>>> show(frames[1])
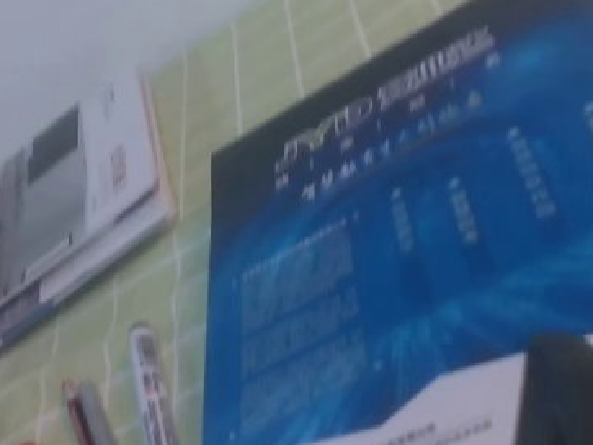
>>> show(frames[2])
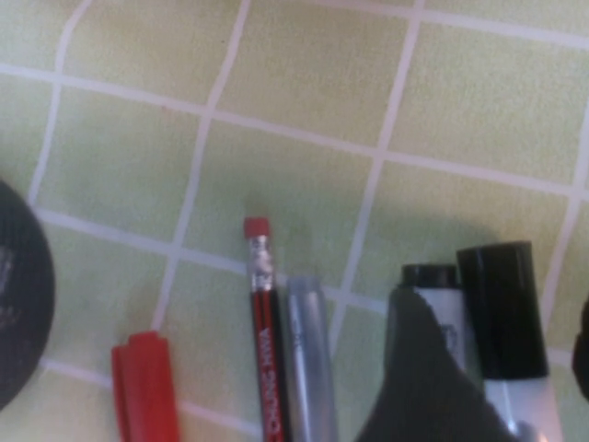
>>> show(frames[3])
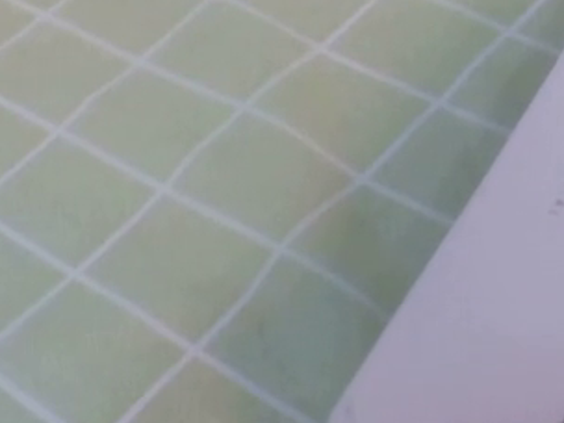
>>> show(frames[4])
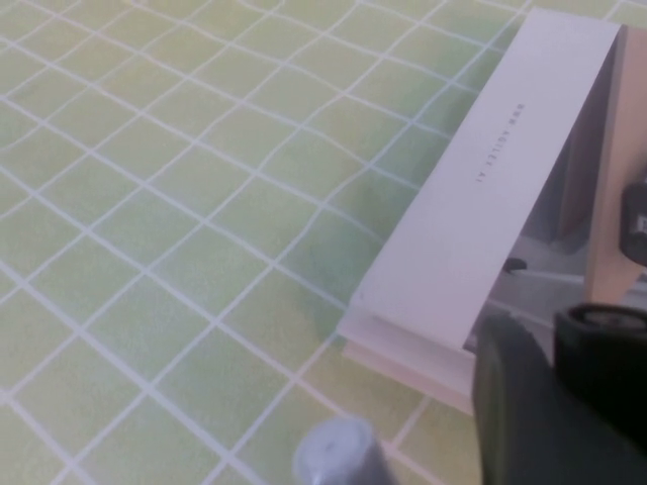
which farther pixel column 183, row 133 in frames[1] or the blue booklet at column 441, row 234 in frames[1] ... Pixel column 183, row 133 in frames[1].
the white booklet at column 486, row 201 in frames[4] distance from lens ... 0.254 m.
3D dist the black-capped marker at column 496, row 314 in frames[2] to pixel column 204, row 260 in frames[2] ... 0.075 m.
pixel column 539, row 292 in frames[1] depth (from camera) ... 0.334 m.
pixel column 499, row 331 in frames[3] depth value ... 0.258 m.
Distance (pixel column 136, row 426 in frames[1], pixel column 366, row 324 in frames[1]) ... 0.142 m.
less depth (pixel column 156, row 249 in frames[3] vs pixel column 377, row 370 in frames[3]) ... Pixel column 377, row 370 in frames[3].
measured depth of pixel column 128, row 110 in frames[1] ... 0.669 m.
